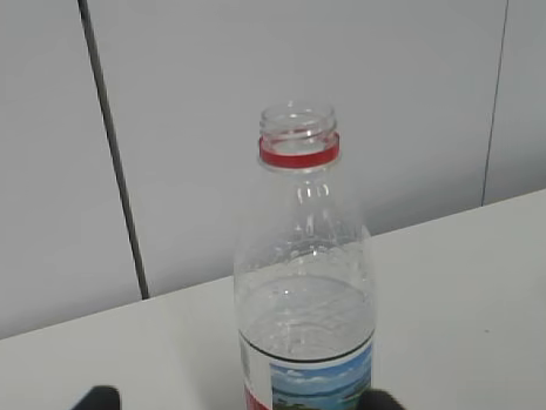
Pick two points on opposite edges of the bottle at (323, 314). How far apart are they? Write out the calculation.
Physical span ≈ 6.1 cm
Edge pixels: (237, 322), (373, 311)
Span in the image = √((373 − 237)² + (322 − 311)²) = 136 px
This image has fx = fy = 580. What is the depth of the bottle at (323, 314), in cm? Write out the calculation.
Depth = focal length × physical span / span in the image = 580 × 6.1 / 136 = 26.0 cm
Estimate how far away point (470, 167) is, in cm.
61.2
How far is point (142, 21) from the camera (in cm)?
43.6
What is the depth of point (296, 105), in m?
0.512
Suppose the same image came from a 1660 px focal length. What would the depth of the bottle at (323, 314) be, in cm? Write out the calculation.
Depth = focal length × physical span / span in the image = 1660 × 6.1 / 136 = 74.5 cm
